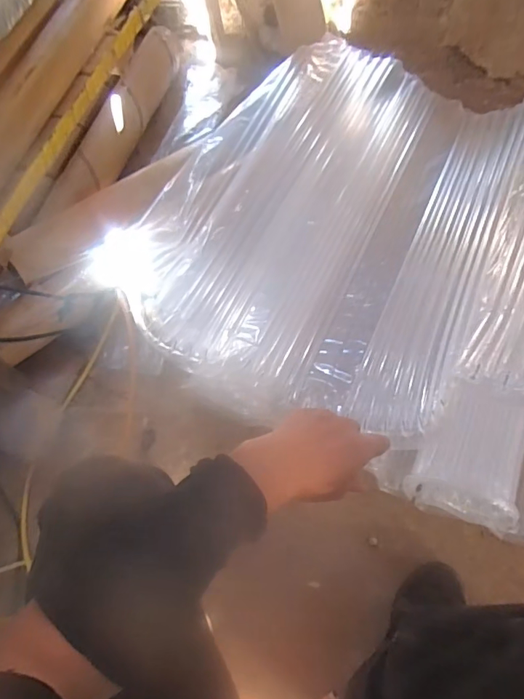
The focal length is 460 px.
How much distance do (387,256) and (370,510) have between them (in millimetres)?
437

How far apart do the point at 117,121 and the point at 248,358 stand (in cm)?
71.3

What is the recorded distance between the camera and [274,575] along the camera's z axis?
779mm

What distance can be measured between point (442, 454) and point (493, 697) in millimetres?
391

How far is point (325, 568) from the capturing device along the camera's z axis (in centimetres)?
78.5

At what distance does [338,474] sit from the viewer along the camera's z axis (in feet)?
1.27

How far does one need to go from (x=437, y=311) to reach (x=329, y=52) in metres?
0.67

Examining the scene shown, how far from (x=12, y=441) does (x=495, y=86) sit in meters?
1.35

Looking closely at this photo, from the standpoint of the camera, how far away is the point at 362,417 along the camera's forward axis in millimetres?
603

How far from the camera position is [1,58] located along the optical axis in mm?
885

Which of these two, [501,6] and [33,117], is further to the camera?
[501,6]

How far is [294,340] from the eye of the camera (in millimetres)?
656

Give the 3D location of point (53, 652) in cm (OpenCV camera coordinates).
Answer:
(-13.0, 18.9, 26.4)

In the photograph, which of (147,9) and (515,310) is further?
(147,9)

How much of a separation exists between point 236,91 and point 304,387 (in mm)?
872

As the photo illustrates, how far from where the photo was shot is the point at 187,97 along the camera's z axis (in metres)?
1.18

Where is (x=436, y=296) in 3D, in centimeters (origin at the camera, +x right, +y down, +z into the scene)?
(24.6, -7.1, 67.9)

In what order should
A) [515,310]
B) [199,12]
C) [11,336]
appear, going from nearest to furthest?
1. [515,310]
2. [11,336]
3. [199,12]

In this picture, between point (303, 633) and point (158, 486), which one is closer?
point (158, 486)

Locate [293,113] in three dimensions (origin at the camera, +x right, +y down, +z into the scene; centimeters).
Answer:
(5.9, -44.7, 93.4)

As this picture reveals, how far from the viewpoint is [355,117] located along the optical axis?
0.96 meters

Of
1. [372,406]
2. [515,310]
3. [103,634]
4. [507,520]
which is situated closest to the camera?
[103,634]

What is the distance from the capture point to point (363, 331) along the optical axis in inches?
26.53
